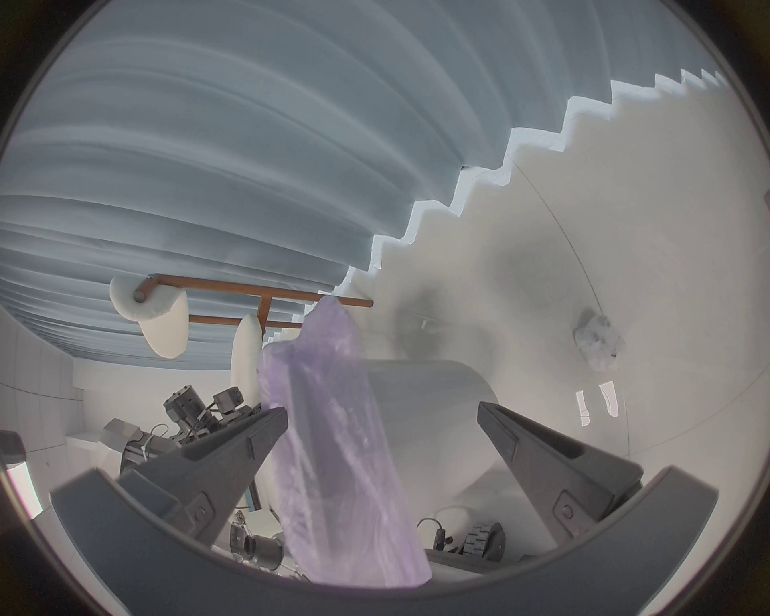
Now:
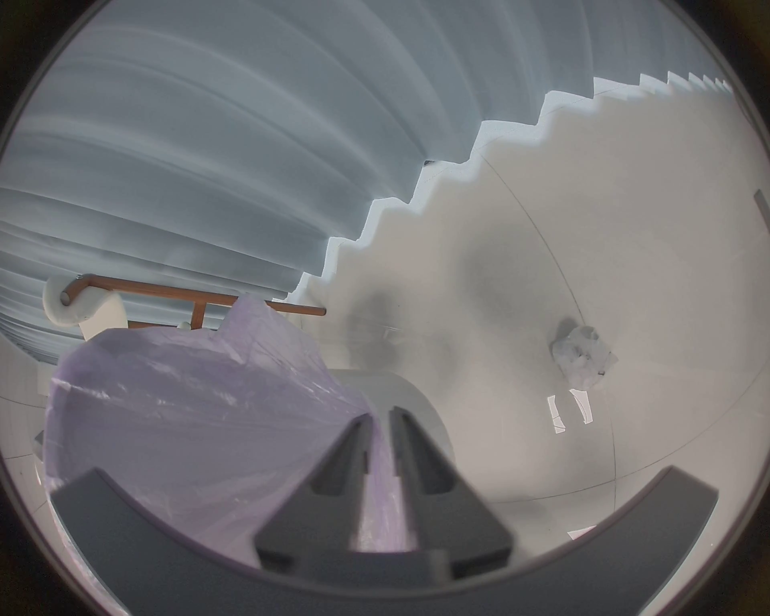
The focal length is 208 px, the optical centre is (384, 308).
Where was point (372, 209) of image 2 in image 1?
[414, 211]
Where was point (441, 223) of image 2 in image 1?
[478, 224]
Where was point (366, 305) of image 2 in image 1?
[411, 297]
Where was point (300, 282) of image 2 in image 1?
[346, 276]
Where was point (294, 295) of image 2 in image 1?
[341, 288]
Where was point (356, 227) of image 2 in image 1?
[401, 227]
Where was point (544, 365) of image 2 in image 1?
[567, 349]
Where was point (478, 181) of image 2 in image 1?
[510, 186]
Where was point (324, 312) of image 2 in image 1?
[371, 304]
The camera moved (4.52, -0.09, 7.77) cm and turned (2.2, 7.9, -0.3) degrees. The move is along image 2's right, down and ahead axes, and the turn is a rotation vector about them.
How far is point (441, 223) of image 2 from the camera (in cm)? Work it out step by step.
Same point in image 1: (478, 224)
Lens distortion: too large to triangulate
Estimated depth ≈ 46.6 cm
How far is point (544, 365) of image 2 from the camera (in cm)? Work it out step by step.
Same point in image 1: (567, 349)
Lens distortion: too large to triangulate
Estimated depth ≈ 30.6 cm
